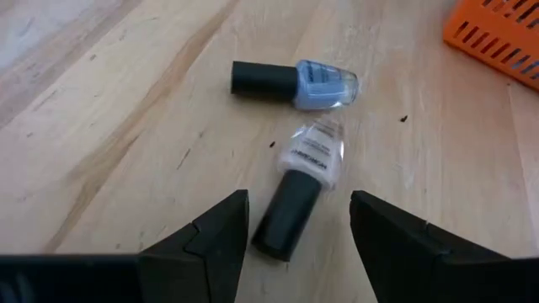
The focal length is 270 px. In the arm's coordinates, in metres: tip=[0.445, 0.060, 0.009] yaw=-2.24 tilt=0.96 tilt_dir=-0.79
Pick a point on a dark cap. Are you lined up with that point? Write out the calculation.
Dark cap: pixel (282, 220)
Going straight down, the gripper lands at: (298, 199)
Gap right in the image ≈ -0.008 m
Gap up in the image ≈ -0.011 m
Image right, in the arm's axes = (cos(yaw), sin(yaw)) = (cos(-2.24), sin(-2.24)) = (-0.620, -0.784)
Image up, in the arm's axes = (-sin(yaw), cos(yaw)) = (0.784, -0.620)
Move = gap right × image right + gap up × image up = -0.008 × (-0.620, -0.784) + (-0.011) × (0.784, -0.620) = (-0.004, 0.013) m
Target = tip + move = (0.445, 0.060) + (-0.004, 0.013) = (0.441, 0.073) m
Distance to move = √((-0.004)² + 0.013²) = 0.014 m
Lined up (within 0.02 m)? 0.014 < 0.02, so yes
